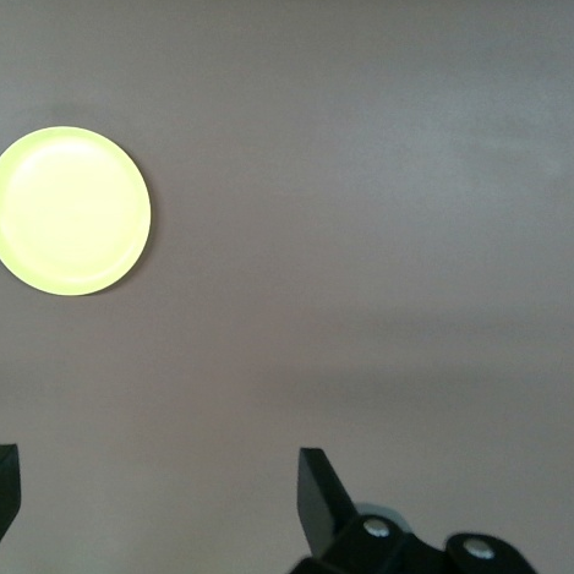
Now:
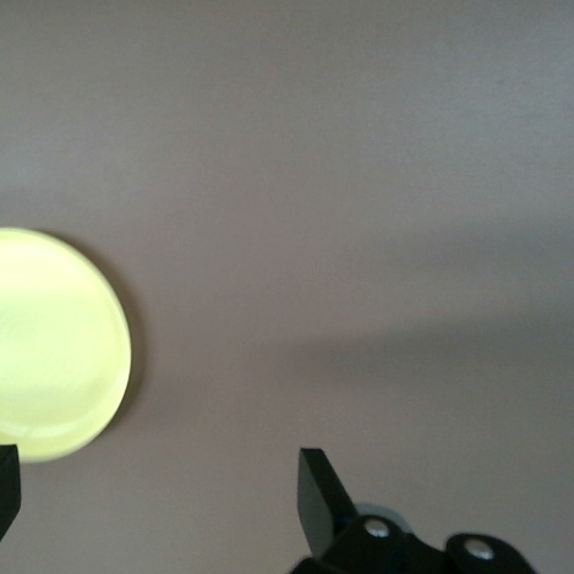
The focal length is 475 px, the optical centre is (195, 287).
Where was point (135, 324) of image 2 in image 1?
[152, 214]
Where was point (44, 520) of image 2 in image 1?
[54, 349]
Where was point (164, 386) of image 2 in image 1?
[164, 260]
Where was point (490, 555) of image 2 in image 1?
on the gripper
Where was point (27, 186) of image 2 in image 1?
[98, 104]
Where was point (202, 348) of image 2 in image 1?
[195, 238]
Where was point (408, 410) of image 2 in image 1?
[318, 301]
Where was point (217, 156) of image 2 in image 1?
[230, 112]
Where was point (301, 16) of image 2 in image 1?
[298, 38]
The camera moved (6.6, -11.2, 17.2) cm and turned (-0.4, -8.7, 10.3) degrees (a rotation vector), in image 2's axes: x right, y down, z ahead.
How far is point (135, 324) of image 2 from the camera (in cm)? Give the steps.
Match in image 1: (152, 214)
Lens distortion: small
With the camera's turn undone = (152, 214) rotated by (0.4, 8.7, -10.3) degrees = (211, 213)
Parallax in y = 213 - 324 = -111 px
Pixels from centre = 213 - 287 = -74 px
Depth = (focal length · move down - pixels from centre · move ahead) / parallax = (475 · (-11.2) - (-74) · 17.2) / (-111) = (-5320 - (-1272.8)) / (-111) = -4047.2 / (-111) = 36.5 cm
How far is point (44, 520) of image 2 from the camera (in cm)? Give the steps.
Match in image 1: (54, 349)
Lens distortion: small
With the camera's turn undone = (54, 349) rotated by (0.4, 8.7, -10.3) degrees = (142, 361)
Parallax in y = 361 - 520 = -159 px
Pixels from centre = 361 - 287 = 74 px
Depth = (focal length · move down - pixels from centre · move ahead) / parallax = (475 · (-11.2) - 74 · 17.2) / (-159) = (-5320 - 1272.8) / (-159) = -6592.8 / (-159) = 41.5 cm
